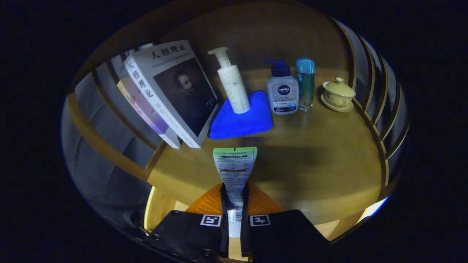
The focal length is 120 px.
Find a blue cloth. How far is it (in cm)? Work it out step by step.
Location: (233, 125)
Edges: (213, 121), (270, 109)
Size in pixels = √((270 - 213)² + (121 - 109)²) = 58 px
Actual size ≈ 12.8 cm
Depth = focal length × actual size / size in pixels = 120 × 12.8 / 58 = 26.5 cm
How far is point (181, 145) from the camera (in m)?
0.281
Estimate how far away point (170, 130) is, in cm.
24.6
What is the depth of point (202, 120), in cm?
25.9
